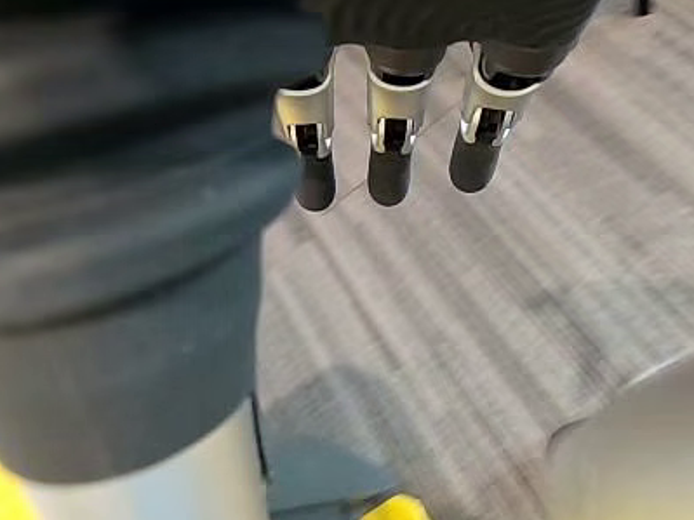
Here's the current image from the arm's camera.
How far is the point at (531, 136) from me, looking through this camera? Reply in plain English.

0.660 metres or so.

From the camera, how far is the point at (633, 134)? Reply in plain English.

The depth is 0.601 metres.

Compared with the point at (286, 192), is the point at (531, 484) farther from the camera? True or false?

True

